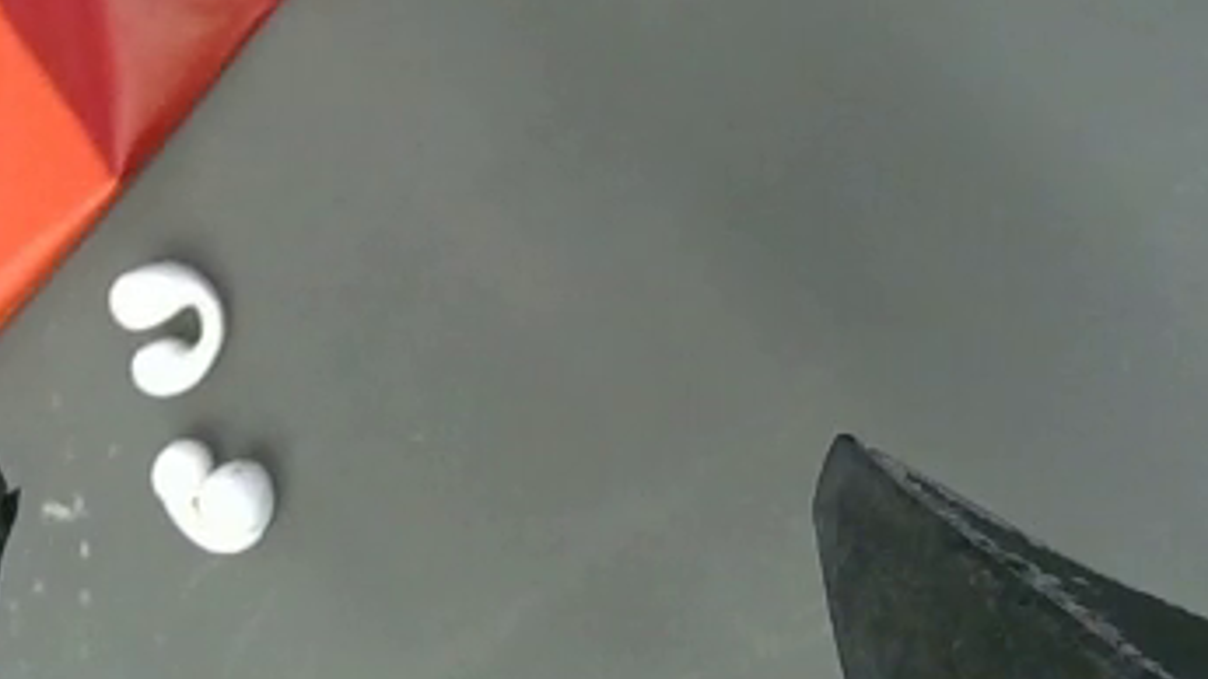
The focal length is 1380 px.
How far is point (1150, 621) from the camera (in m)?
0.097
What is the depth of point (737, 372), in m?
0.248
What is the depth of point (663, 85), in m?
0.250
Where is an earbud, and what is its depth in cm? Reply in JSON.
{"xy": [152, 292], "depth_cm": 29.0}
